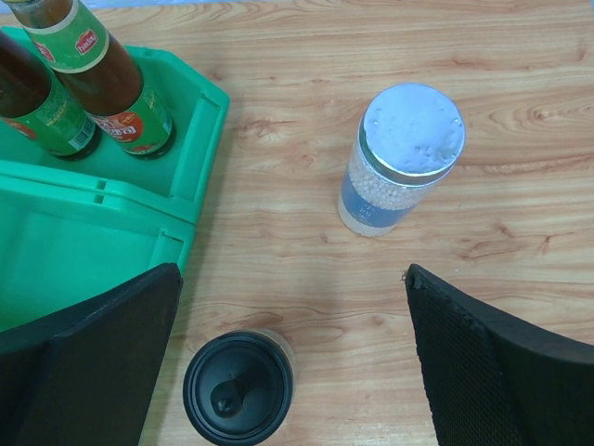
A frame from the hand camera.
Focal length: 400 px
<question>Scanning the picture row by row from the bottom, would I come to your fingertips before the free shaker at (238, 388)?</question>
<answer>No.</answer>
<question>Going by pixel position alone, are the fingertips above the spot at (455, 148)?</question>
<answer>No.</answer>
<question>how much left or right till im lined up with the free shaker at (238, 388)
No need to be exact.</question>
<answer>Left by 0.03 metres.</answer>
